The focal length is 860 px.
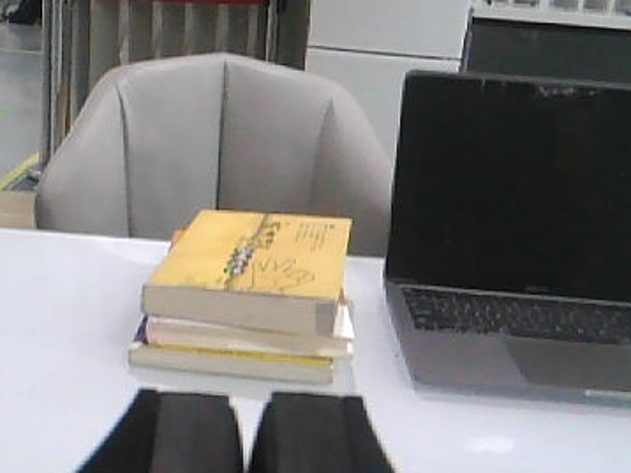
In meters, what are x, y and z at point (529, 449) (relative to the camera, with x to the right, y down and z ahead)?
(0.142, 0.141, 0.586)

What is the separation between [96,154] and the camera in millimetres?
1105

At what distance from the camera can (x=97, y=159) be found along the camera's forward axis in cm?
110.3

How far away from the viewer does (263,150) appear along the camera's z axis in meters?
1.192

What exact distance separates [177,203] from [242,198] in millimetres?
91

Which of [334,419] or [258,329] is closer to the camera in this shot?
[334,419]

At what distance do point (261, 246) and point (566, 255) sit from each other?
309 mm

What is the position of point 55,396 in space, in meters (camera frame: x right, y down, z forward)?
(-0.179, 0.110, 0.582)

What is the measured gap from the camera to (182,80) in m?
1.182

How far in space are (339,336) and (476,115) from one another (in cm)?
29.7

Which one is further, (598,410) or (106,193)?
(106,193)

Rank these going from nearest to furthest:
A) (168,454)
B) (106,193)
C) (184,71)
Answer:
(168,454), (106,193), (184,71)

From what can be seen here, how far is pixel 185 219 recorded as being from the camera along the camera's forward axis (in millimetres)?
1179

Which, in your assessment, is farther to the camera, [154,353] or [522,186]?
[522,186]

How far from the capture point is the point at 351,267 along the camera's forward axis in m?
0.898

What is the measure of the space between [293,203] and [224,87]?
7.50 inches

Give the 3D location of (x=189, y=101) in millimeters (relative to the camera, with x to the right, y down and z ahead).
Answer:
(-173, -185, 1182)

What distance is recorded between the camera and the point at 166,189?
1.168 metres

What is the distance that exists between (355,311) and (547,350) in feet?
0.549

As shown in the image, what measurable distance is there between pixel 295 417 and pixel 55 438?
0.468 meters

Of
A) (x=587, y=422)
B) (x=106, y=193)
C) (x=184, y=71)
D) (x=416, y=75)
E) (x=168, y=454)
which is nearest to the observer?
(x=168, y=454)

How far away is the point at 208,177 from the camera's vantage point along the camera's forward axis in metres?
1.194

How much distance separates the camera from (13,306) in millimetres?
720
